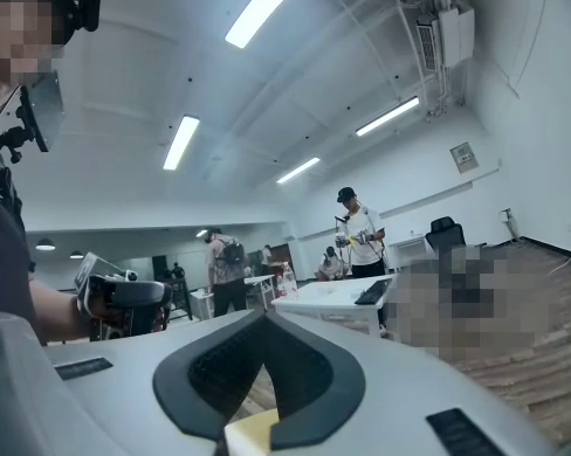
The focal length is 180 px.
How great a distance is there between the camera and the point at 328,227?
5844 millimetres

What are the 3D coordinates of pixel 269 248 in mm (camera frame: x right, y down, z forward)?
(-639, 842, 7193)

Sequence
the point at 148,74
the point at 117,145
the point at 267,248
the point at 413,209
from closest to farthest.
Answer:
1. the point at 148,74
2. the point at 117,145
3. the point at 413,209
4. the point at 267,248

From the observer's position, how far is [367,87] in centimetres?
279.2

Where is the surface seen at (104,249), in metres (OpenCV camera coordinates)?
(-8.228, 1.162, 5.738)

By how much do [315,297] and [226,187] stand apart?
4.509m

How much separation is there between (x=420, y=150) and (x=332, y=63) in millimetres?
3097

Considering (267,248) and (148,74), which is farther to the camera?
(267,248)

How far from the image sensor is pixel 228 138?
11.195ft

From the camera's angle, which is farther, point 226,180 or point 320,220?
point 320,220

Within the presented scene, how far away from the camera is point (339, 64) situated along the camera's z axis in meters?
2.264

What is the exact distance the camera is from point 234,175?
201.79 inches

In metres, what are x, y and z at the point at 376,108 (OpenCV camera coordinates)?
(1.939, -2.426, 3.049)

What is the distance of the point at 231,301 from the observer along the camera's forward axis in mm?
2564

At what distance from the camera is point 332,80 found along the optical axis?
257.6 cm

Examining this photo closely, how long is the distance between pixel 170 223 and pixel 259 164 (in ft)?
9.556

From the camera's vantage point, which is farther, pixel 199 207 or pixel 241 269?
pixel 199 207

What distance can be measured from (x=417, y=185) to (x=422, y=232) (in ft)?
3.840

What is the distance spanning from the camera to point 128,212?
3.078 meters

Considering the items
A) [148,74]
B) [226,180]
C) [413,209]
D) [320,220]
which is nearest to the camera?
[148,74]

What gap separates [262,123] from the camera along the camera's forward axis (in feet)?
10.912

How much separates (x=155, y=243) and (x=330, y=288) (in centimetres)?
905.3

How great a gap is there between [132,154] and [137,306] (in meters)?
4.943
